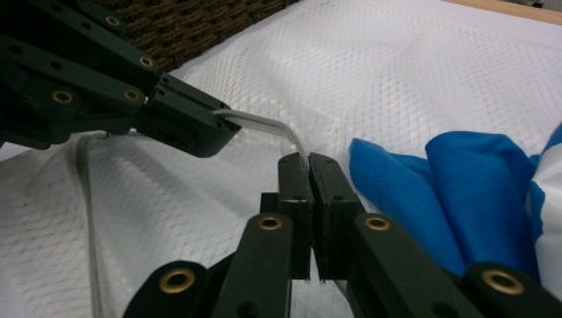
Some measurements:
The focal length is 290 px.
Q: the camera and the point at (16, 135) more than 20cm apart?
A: No
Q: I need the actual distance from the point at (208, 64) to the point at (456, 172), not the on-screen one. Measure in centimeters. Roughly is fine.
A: 21
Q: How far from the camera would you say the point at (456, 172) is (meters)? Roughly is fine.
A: 0.13
